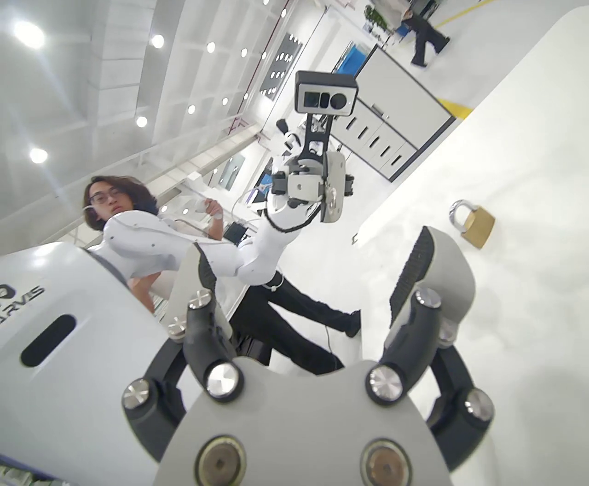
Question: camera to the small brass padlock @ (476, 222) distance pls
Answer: 0.9 ft

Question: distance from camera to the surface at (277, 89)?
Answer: 18.1 ft

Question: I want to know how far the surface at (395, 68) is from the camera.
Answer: 5.5 ft

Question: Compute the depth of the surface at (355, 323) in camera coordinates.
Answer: 4.6 ft

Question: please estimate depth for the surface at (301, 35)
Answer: 16.4 ft

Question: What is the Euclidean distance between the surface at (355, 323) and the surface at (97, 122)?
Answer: 14.3 ft

